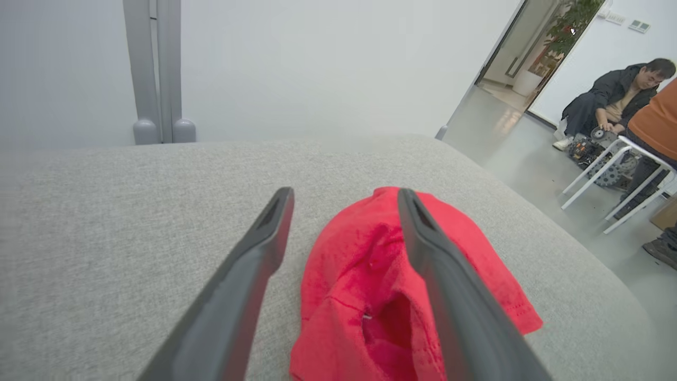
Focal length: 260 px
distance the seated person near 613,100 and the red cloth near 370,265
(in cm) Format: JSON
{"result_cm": 304.3}
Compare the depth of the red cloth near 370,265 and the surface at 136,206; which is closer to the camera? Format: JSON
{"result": "red cloth near 370,265"}
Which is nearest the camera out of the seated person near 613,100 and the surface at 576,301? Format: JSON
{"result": "surface at 576,301"}
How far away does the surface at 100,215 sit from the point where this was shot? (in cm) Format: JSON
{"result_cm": 17.7}
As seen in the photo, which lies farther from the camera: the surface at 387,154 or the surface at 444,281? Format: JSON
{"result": "surface at 387,154"}
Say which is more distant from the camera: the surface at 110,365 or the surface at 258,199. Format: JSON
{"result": "surface at 258,199"}
